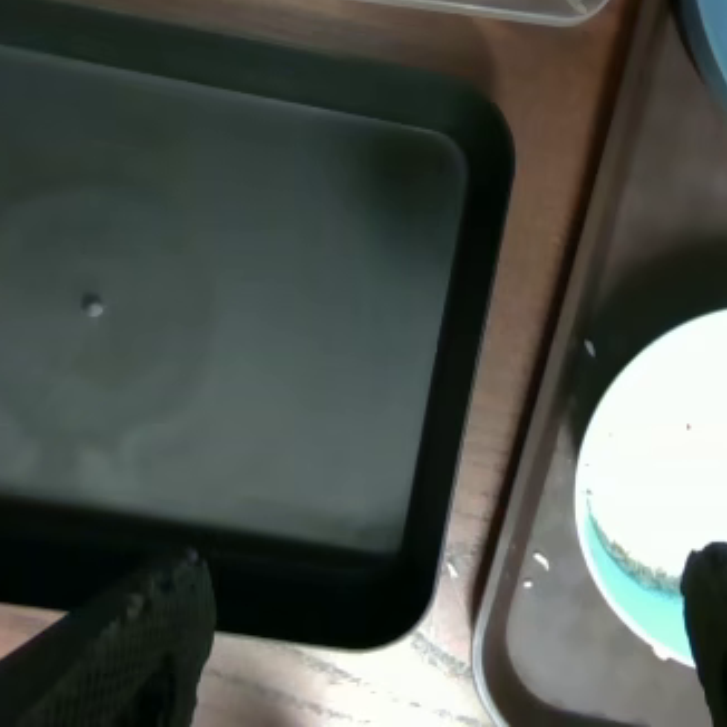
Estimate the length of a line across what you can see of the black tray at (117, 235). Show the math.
Actual size ~ 19.5 cm
Opposite edges: (18, 603), (124, 19)
Apparent size = sqrt((124 - 18)**2 + (603 - 19)**2) = 594 px
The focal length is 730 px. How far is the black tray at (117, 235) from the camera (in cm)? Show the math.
Distance = focal length * actual size / apparent size = 730 * 19.5 / 594 = 24.0 cm
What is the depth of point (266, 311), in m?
0.267
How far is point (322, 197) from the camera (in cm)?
26.5
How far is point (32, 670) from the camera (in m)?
0.062
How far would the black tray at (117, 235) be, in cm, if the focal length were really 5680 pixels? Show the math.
Distance = focal length * actual size / apparent size = 5680 * 19.5 / 594 = 186.5 cm
